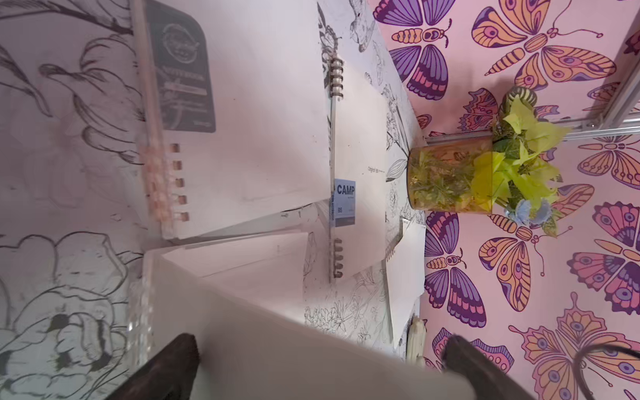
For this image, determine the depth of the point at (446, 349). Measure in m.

About 0.096m

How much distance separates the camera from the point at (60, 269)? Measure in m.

About 0.119m

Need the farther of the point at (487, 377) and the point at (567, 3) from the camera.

The point at (567, 3)

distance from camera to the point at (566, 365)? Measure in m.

About 0.565m

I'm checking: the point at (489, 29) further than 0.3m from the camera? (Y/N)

Y

